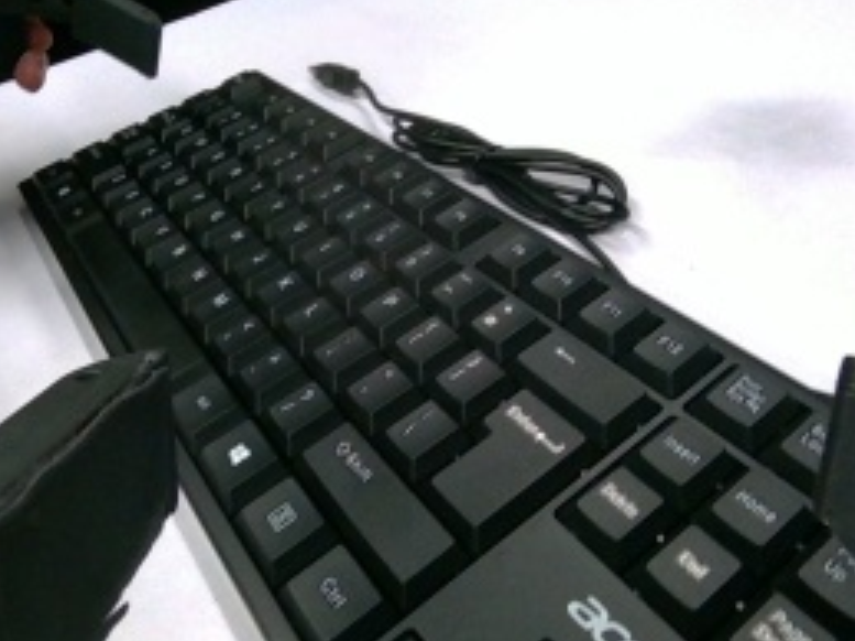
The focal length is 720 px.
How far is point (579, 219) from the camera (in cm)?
25.3
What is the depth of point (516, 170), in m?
0.28
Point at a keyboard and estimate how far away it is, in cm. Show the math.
Position in the image: (496, 464)
Edge pixels: (242, 592), (711, 334)
Span in the image = √((711 - 242)² + (592 - 334)²) = 535 px
Real span ≈ 12.7 cm
Distance from the camera = focal length · real span / span in the image = 720 · 12.7 / 535 = 17.1 cm
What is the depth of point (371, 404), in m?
0.18
